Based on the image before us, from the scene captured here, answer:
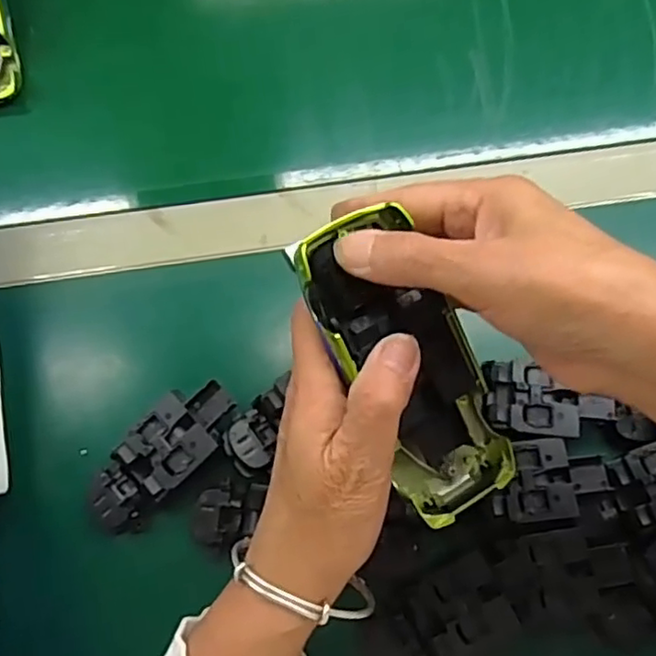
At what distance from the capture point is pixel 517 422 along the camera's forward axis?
0.363 meters

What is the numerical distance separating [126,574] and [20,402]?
0.434 feet

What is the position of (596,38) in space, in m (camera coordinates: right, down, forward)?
(0.199, -0.215, 0.468)

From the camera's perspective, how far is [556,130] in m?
0.449

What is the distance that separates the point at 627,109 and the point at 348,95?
200 millimetres

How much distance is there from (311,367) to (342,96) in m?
0.273

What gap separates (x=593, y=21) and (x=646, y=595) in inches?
15.57

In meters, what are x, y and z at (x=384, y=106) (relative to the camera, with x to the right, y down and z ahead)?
(0.041, -0.161, 0.458)

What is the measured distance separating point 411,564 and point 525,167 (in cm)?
26.6

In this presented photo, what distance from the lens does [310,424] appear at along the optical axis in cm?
25.2

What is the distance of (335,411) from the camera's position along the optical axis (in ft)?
0.833

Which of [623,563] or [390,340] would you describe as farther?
[623,563]

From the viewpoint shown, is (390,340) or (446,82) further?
(446,82)

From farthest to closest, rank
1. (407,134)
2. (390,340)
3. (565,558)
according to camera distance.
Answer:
(407,134) > (565,558) > (390,340)

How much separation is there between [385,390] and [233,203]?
0.770 feet

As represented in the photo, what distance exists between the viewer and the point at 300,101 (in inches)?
18.23

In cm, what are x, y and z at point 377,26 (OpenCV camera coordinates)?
(3.7, -22.6, 47.5)

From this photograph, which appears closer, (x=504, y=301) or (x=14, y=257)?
(x=504, y=301)

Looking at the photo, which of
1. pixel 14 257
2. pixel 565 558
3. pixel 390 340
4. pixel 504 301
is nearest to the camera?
pixel 504 301

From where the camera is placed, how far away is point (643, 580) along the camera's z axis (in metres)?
0.345

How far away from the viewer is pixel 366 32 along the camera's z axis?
1.554 ft

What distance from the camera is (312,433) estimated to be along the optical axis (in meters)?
0.251

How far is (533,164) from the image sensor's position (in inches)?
16.84
